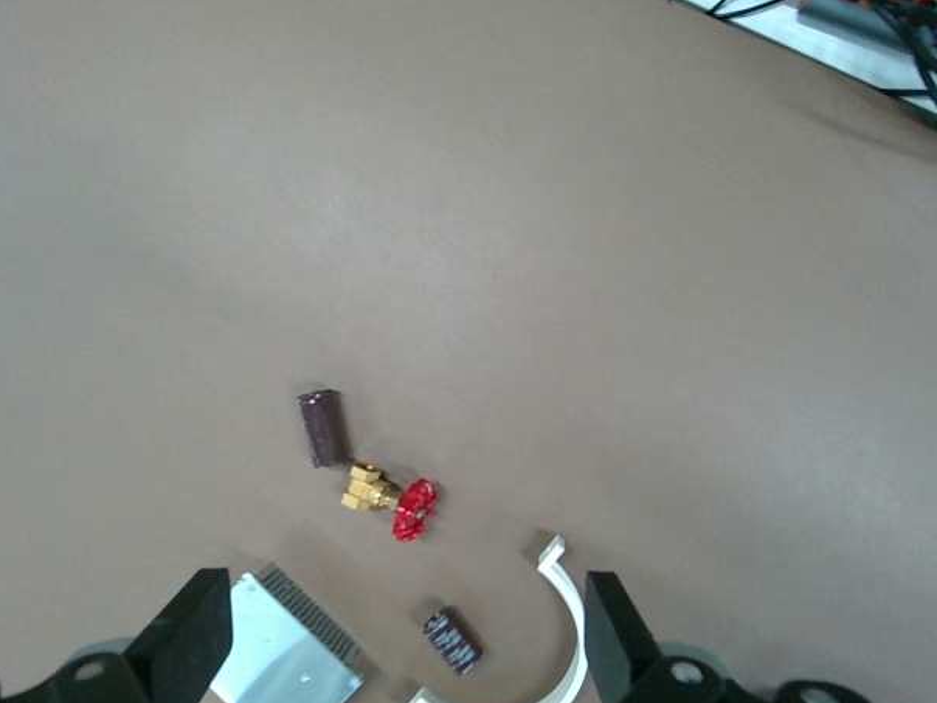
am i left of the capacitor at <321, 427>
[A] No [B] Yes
A
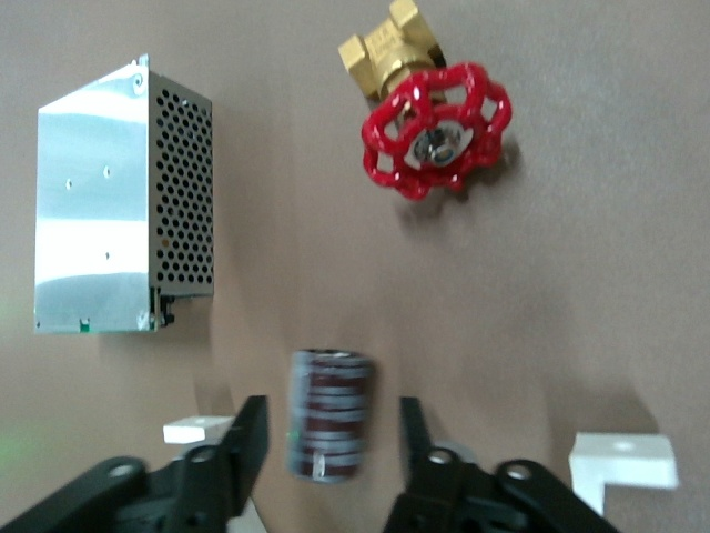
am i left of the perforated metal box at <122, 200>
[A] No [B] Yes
A
